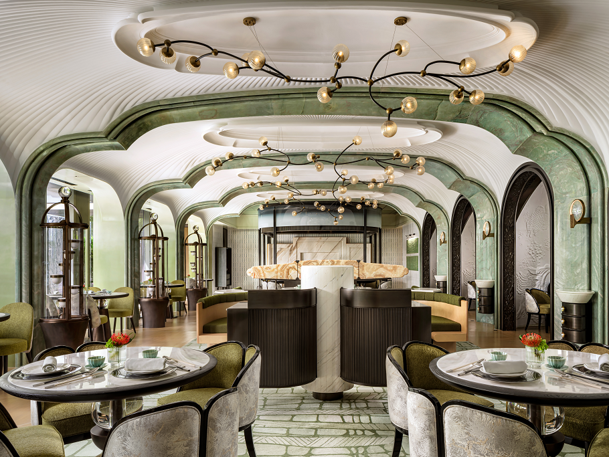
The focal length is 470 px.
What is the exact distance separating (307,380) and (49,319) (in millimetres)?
4096

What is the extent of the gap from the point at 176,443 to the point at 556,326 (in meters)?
6.37

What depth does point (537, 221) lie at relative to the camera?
407 inches

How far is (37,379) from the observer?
7.92 ft

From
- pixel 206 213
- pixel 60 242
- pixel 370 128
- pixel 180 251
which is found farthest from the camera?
pixel 206 213

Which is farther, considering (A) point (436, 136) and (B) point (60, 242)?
(B) point (60, 242)

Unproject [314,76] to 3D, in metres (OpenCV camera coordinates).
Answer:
(0.12, -1.67, 5.28)

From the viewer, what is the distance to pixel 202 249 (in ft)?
55.2

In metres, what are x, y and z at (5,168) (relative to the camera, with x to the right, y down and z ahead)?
(-4.07, -0.80, 6.59)

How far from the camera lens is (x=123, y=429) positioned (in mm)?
1902

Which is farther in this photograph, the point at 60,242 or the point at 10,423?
the point at 60,242

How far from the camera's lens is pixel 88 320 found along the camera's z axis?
6.88 meters

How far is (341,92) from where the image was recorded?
5830mm

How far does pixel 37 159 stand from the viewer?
22.4 ft

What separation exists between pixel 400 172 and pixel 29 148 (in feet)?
23.5

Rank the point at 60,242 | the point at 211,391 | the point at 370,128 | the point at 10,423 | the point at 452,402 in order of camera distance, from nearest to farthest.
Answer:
the point at 452,402, the point at 10,423, the point at 211,391, the point at 370,128, the point at 60,242

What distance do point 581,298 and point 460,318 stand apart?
5.82 feet

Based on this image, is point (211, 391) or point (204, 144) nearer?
point (211, 391)

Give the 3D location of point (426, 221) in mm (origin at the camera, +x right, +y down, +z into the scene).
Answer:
(4409, -228, 16775)

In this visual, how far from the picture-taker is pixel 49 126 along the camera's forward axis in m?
6.56

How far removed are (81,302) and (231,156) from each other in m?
3.15

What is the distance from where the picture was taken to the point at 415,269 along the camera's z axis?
18463 mm

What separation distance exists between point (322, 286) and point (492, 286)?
6.48m
